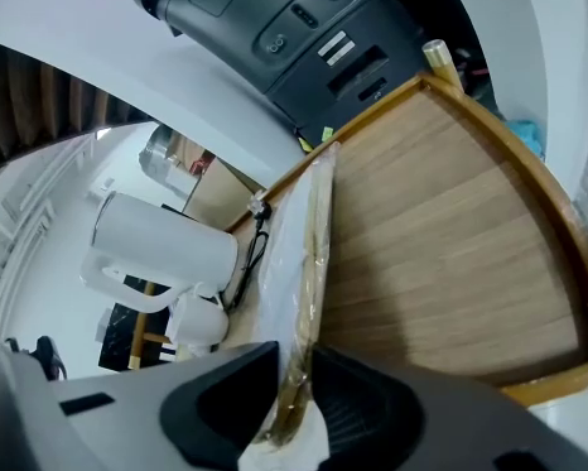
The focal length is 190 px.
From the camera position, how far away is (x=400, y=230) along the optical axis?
135 mm

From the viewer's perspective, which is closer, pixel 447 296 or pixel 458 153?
pixel 447 296

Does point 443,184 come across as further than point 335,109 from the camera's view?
No

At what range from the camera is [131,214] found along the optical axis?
26.1 cm

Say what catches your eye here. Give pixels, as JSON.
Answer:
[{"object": "pack", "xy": [304, 272]}]

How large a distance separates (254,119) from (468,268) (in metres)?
0.88

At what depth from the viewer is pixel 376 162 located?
7.19 inches

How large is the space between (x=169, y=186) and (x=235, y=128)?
1.53m

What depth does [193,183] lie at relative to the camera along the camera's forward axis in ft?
4.14

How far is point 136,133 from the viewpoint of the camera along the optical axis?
2798 millimetres

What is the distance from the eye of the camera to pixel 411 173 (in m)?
0.15

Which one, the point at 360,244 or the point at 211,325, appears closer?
the point at 360,244

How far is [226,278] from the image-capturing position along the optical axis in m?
0.35

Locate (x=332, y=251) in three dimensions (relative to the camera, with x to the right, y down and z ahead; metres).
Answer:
(0.037, 0.016, 0.182)

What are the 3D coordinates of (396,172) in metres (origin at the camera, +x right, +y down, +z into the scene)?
(0.093, -0.059, 0.159)

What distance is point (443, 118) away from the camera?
136mm

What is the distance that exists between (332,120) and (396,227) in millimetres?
633

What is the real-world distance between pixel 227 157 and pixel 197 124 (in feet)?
0.50
